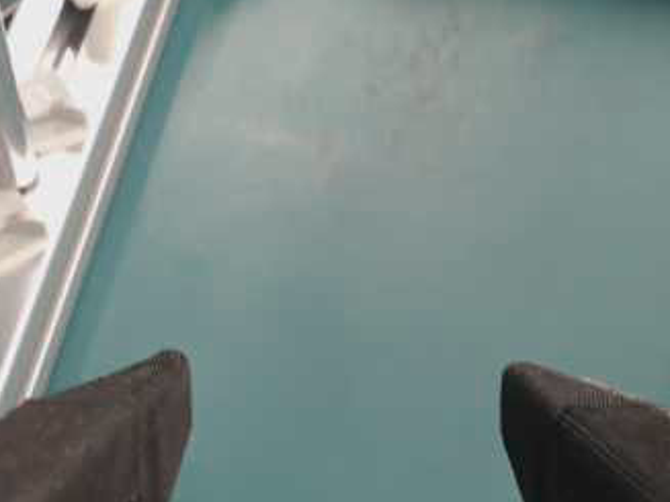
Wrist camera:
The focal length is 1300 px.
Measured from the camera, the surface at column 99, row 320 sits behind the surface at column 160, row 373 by 0.158 meters.
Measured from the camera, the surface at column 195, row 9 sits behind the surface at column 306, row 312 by 0.051 meters.
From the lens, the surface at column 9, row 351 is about 0.267 meters away.
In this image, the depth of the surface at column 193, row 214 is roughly 0.325 meters.
